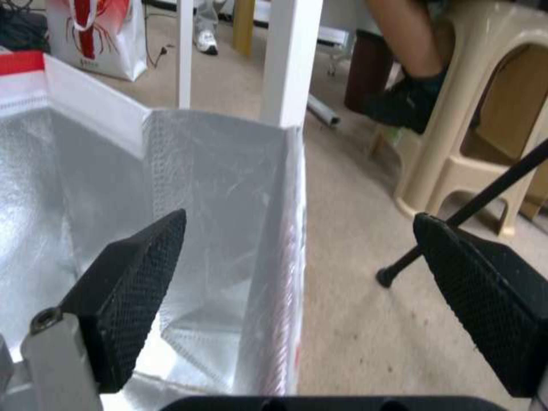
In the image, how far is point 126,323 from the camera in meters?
0.075

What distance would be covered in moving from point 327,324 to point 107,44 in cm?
109.8

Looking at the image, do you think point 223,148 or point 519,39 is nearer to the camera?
point 223,148

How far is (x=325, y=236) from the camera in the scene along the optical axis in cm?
61.8

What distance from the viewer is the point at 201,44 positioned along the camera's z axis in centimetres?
167.0

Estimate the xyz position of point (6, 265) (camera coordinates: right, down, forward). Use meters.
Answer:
(-0.223, 0.036, 0.227)

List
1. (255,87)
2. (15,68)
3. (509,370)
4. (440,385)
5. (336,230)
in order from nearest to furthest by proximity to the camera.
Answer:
(509,370) → (15,68) → (440,385) → (336,230) → (255,87)

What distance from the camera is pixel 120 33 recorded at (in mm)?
1025

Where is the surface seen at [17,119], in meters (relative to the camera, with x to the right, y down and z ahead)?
(-0.189, -0.048, 0.200)

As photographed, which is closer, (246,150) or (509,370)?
(509,370)

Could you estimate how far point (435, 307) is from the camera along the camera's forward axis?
1.754 feet

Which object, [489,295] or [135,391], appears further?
[135,391]

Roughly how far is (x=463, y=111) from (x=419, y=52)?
18.5 centimetres

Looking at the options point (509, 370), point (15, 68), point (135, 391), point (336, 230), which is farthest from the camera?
point (336, 230)

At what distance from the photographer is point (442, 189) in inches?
29.19

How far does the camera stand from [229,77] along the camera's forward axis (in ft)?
4.641

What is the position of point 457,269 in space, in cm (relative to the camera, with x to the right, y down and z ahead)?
(6.2, 1.6, 9.4)

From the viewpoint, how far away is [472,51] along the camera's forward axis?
66.3cm

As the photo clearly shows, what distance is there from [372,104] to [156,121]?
0.893 metres

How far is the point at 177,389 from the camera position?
0.339 meters

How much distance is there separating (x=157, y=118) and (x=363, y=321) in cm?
41.5

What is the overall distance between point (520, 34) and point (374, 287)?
1.909 ft

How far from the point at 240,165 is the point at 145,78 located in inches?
45.81
